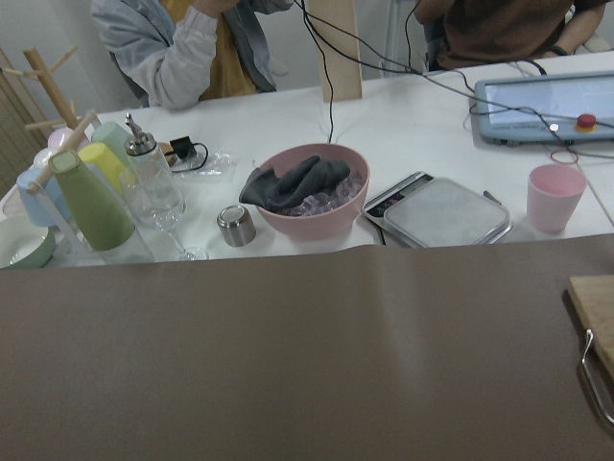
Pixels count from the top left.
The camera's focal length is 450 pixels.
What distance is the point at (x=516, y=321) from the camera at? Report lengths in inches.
That's 17.0 in.

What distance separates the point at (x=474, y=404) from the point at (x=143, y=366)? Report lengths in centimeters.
approx 32.9 cm

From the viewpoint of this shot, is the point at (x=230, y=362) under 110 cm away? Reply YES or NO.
YES

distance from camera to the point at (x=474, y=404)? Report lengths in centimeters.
The point at (x=474, y=404) sits about 39.0 cm away.

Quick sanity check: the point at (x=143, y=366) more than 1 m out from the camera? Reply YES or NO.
NO

